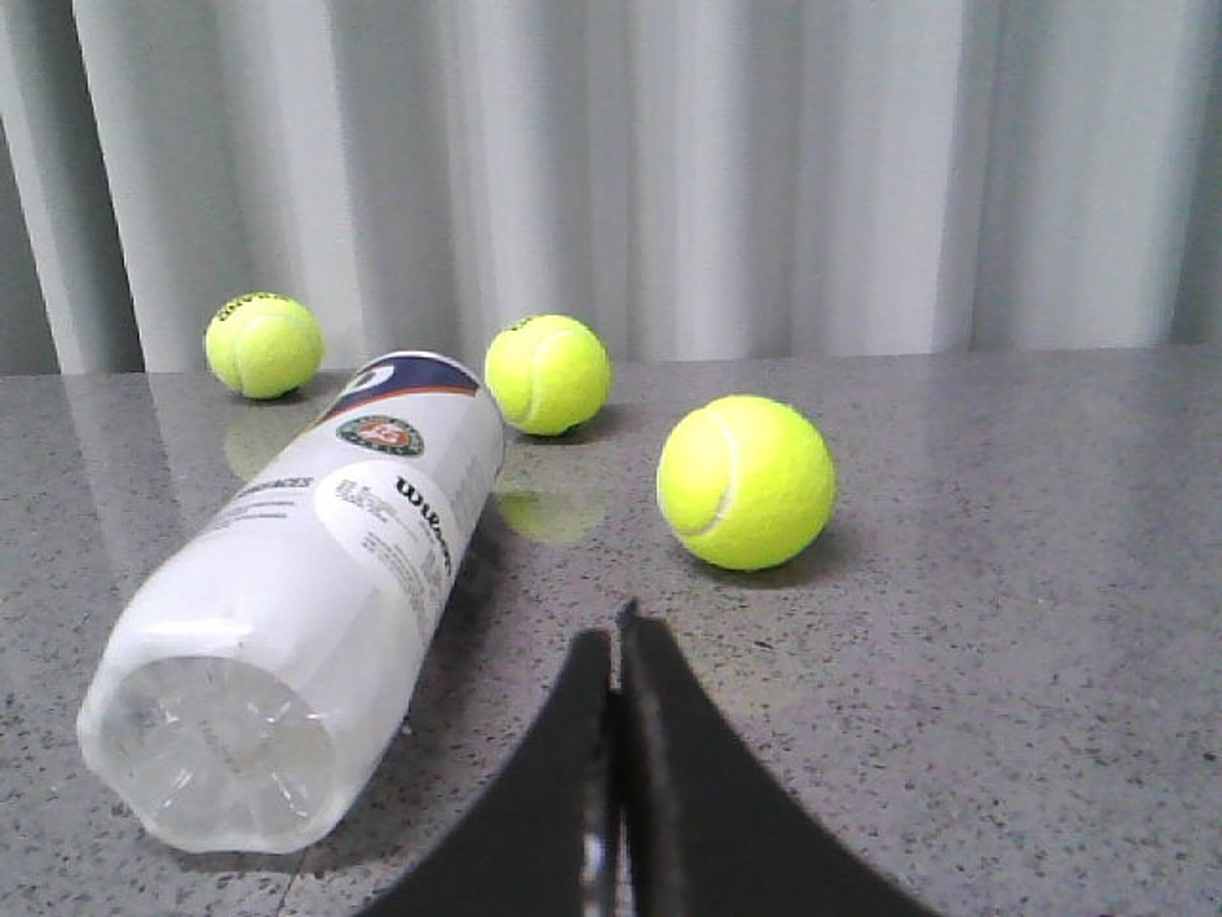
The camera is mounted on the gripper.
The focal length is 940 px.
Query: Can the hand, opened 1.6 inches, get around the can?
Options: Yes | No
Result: No
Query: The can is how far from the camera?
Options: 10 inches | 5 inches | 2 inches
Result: 10 inches
